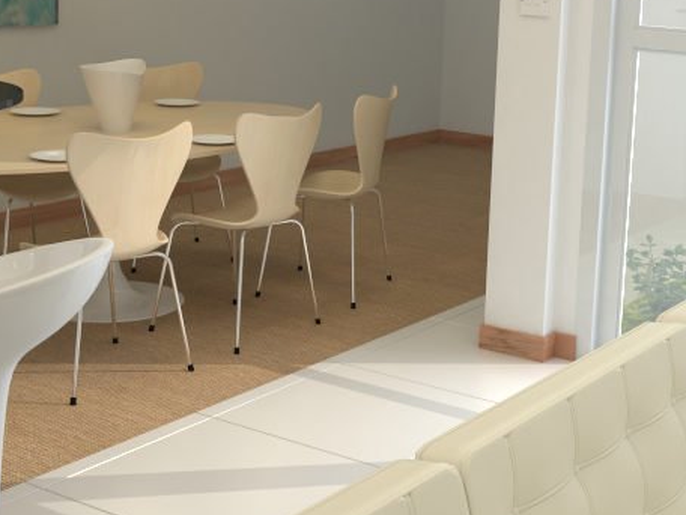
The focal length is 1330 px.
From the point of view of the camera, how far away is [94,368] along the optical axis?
4.88 meters

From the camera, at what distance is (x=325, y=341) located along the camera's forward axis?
206 inches

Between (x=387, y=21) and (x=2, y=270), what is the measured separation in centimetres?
699

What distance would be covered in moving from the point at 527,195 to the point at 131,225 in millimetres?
1448

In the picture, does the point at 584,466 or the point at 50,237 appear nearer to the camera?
the point at 584,466

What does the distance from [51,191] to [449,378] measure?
198 centimetres

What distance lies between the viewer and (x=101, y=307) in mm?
5552

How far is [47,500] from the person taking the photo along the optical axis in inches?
149

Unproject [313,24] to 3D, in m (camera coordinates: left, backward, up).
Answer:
(0.19, -8.62, 1.51)

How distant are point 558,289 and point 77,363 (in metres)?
1.78

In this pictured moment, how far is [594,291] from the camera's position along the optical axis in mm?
4937

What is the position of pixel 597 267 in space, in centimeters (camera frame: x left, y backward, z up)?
(-95, -493, -4)

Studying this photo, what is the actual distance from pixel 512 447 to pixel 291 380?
9.85 feet

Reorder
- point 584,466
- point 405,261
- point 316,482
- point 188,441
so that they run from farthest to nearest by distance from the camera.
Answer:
point 405,261
point 188,441
point 316,482
point 584,466

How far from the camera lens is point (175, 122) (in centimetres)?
575

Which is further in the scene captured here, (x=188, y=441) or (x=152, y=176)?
(x=152, y=176)

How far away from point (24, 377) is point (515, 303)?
5.86ft

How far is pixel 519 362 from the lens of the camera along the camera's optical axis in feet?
16.4

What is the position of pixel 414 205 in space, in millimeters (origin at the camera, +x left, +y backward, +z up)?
(-418, -7776, 303)

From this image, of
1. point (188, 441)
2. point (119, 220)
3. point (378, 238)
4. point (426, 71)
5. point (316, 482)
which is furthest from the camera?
point (426, 71)

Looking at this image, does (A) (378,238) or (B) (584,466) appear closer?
(B) (584,466)

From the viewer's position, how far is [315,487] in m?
3.89

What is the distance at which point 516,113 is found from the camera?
193 inches
